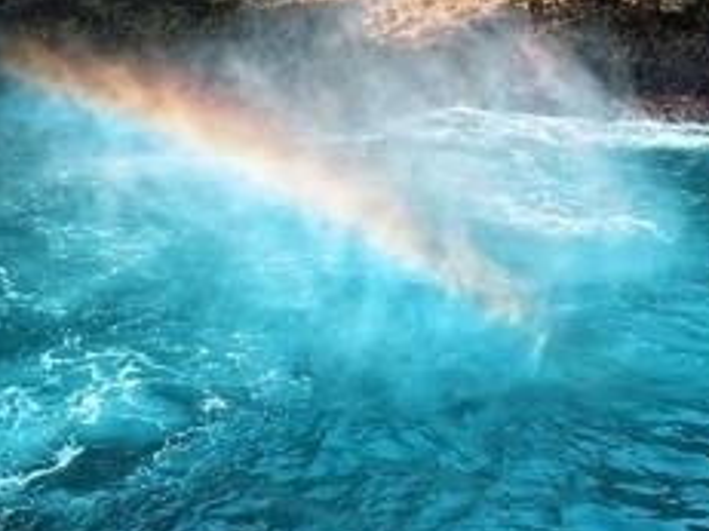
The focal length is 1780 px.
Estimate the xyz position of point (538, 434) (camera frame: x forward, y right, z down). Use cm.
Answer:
(1876, 188, 174)

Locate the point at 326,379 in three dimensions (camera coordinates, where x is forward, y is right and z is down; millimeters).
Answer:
(19922, -312, 1261)

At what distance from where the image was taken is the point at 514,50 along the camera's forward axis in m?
31.0

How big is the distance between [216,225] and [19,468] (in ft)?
27.9

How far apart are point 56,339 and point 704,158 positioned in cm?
1288

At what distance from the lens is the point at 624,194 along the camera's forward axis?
27.3 meters

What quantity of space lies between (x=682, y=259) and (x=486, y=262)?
2637 millimetres

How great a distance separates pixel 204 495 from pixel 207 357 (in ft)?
11.8

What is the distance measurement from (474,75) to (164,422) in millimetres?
14214

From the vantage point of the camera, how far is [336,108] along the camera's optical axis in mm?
29798

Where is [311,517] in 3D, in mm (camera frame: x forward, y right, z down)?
(16672, -403, 2343)

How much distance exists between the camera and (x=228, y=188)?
2703cm

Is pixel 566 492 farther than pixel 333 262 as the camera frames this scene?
No

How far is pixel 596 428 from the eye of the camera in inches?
749

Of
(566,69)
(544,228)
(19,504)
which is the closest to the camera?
(19,504)

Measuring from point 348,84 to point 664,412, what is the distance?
38.3ft

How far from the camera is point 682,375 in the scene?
2053 cm

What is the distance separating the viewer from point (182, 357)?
66.4 ft

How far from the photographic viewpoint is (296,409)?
62.5ft

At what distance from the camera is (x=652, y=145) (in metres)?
30.0

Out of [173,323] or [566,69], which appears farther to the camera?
[566,69]

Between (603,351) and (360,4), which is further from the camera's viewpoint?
(360,4)

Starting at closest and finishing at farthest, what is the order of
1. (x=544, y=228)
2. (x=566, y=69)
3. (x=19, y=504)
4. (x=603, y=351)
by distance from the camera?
(x=19, y=504), (x=603, y=351), (x=544, y=228), (x=566, y=69)
